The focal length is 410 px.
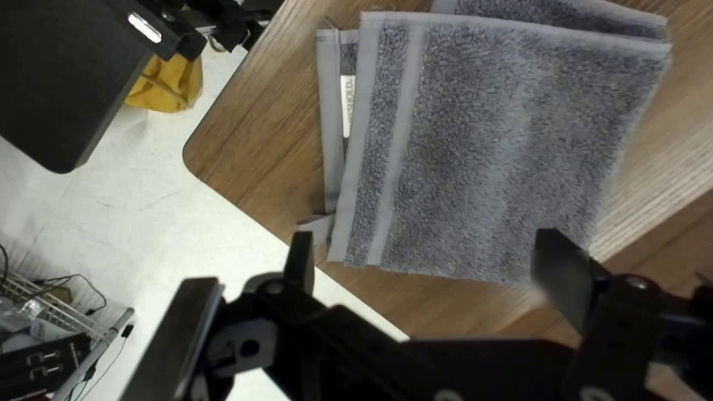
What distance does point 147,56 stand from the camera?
280mm

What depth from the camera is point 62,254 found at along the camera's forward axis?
1.368 meters

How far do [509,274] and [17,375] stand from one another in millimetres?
1352

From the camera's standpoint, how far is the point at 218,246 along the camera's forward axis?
4.239 ft

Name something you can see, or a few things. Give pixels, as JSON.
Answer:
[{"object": "cloth", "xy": [501, 150]}]

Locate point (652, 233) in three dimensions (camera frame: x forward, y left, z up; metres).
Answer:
(0.299, -0.215, -0.022)

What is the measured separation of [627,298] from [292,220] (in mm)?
251

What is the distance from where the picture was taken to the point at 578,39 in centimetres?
20.6

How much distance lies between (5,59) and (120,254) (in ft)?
3.995

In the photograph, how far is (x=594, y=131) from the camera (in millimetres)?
229

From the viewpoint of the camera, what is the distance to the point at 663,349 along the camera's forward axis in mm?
115

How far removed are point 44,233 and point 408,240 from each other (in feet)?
4.886

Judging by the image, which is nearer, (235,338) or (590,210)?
(235,338)

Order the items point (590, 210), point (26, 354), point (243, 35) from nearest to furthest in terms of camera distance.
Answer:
point (590, 210), point (243, 35), point (26, 354)

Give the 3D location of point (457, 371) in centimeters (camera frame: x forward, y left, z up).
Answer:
(8.1, -2.0, -3.4)

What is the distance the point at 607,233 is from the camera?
303mm

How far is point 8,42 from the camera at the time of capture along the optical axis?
0.283 m

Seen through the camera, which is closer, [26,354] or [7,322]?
[26,354]
